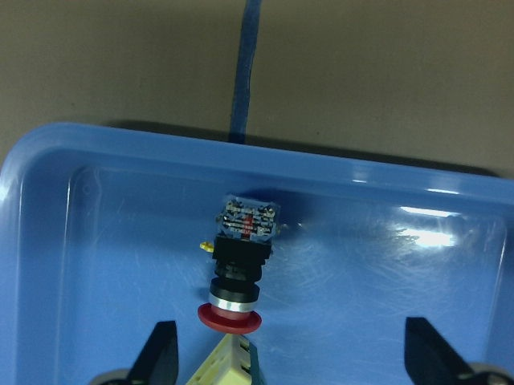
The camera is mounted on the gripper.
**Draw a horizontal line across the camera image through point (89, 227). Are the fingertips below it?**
yes

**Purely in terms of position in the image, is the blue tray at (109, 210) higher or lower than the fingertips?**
higher

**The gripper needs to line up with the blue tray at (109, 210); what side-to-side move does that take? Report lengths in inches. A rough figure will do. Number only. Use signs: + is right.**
-4

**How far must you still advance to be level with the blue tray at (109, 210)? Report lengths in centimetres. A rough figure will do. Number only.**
7

